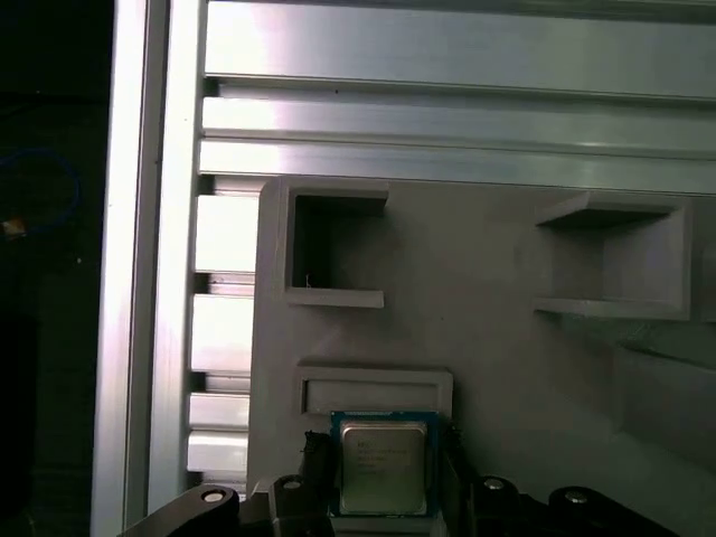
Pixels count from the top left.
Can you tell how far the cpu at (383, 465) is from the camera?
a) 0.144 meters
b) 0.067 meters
a)
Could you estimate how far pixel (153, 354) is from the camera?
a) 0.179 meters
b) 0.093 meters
a)
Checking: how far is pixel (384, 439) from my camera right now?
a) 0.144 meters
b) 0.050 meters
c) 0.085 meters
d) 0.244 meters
a)
